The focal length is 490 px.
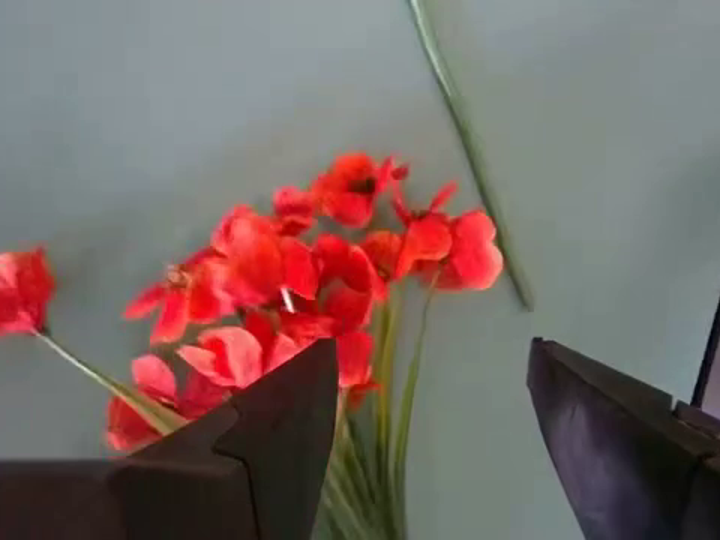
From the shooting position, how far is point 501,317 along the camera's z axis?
210mm

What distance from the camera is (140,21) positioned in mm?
145

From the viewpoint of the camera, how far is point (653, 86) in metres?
0.236

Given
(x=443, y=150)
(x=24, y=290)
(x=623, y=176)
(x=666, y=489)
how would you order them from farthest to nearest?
(x=623, y=176), (x=443, y=150), (x=24, y=290), (x=666, y=489)

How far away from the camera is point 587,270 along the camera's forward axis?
0.751 ft

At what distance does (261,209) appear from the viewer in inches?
6.45

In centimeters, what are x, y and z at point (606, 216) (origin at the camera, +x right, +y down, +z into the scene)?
(12.2, -2.6, 23.1)

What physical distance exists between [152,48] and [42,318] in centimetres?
8.3

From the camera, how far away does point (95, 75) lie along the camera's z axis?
14.2 cm

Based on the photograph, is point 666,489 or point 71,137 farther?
point 71,137

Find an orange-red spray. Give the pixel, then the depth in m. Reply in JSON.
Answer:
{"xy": [317, 285], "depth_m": 0.127}

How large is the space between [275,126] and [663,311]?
228mm

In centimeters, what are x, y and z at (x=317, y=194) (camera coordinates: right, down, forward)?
(-1.4, -2.5, 16.1)

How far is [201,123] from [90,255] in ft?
0.168

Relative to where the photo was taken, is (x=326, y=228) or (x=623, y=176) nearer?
(x=326, y=228)

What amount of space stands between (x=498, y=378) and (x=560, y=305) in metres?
0.047

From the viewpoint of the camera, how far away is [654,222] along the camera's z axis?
9.70 inches

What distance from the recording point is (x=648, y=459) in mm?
63
